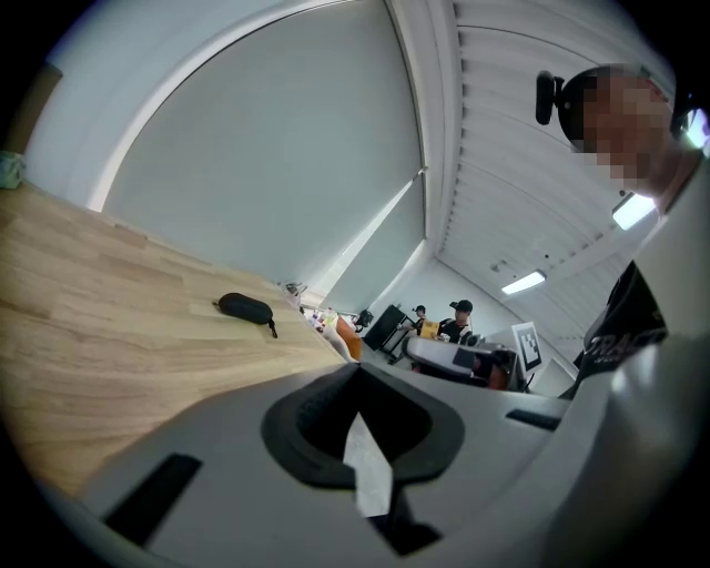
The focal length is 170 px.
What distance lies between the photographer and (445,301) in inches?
139.68

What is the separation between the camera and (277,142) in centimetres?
61.8

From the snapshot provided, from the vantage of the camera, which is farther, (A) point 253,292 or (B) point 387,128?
(B) point 387,128

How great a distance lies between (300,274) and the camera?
1.35 m

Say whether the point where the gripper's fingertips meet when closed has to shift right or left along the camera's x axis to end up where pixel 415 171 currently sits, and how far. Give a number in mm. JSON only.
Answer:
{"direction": "right", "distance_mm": 673}

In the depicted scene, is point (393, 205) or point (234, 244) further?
point (393, 205)

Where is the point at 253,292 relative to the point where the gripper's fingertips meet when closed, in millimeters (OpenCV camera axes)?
(-416, -13, 494)

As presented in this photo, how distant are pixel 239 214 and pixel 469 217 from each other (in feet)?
9.65

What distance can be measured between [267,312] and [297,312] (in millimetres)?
294

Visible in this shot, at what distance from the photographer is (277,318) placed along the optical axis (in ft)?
1.88

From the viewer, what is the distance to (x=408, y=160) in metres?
1.44

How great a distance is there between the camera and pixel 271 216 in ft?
2.83

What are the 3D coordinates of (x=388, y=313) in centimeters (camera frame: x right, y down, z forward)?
(74.5, 71.0, 371.1)

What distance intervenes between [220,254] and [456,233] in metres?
3.46

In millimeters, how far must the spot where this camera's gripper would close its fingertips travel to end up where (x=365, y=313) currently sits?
3109

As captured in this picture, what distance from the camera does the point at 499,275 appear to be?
8.866ft

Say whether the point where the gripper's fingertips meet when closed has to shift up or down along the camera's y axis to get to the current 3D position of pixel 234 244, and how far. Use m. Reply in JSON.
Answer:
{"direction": "up", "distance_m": 0.258}

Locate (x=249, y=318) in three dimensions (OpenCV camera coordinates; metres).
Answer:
(-0.305, 0.105, 0.423)

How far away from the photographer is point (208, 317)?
1.046 feet

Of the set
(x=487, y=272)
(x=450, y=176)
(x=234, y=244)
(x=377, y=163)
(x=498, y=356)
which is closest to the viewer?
(x=498, y=356)

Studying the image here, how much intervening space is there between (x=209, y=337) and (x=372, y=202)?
1.55 metres

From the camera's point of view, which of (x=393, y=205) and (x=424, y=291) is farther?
(x=424, y=291)

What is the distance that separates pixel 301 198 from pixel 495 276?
3749 millimetres

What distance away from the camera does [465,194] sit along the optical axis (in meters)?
1.96

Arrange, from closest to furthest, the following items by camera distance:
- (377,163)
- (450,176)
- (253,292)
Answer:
(253,292)
(377,163)
(450,176)

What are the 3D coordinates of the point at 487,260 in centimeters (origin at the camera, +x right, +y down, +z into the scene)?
(250.9, -42.2, 269.3)

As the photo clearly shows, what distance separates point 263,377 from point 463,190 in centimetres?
278.0
